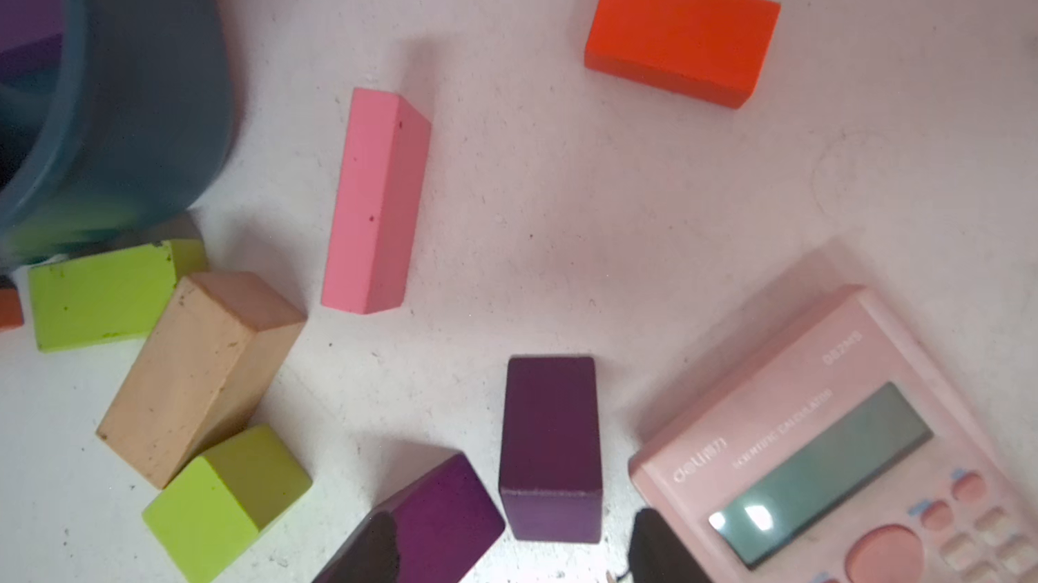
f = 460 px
the pink calculator at (877, 506) to the darker brick at (548, 448) straight line ... 9cm
the darker brick at (548, 448) observed depth ... 14cm
the darker brick at (548, 448) width ... 3cm
depth to the pink calculator at (877, 506) ... 13cm
